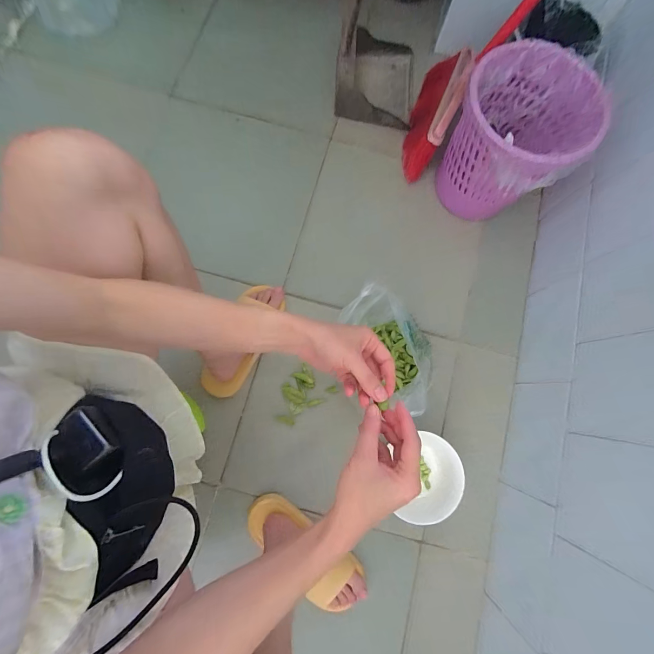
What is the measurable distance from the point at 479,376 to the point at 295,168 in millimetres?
638

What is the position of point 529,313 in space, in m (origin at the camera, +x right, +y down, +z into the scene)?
(0.422, -0.029, 0.657)

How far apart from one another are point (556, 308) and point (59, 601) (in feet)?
2.606

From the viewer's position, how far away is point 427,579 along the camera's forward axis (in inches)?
22.81

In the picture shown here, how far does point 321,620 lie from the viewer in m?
0.594

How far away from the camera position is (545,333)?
62.7 cm

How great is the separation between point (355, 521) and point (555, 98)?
0.789 m

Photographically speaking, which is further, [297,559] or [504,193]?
[504,193]

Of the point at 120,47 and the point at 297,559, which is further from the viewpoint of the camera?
the point at 120,47

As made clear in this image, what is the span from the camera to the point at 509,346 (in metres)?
0.663

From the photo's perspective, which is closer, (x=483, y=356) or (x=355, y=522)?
(x=355, y=522)

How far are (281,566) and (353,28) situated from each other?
3.157ft

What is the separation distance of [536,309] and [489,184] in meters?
0.269

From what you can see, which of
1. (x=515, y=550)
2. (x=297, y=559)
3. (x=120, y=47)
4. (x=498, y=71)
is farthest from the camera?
(x=120, y=47)

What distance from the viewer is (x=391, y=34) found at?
0.878 metres

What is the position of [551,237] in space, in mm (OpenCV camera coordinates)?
(469, -188, 662)

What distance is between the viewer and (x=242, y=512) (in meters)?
0.582

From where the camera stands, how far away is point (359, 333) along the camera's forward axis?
0.355m

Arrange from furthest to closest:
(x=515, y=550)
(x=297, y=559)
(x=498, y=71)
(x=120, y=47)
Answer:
(x=120, y=47) → (x=498, y=71) → (x=515, y=550) → (x=297, y=559)

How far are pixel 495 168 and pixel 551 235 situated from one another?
0.218m

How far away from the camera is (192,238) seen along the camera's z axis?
2.656ft

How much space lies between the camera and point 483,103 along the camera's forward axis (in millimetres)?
651

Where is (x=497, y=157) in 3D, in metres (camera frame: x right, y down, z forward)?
(0.288, -0.287, 0.535)
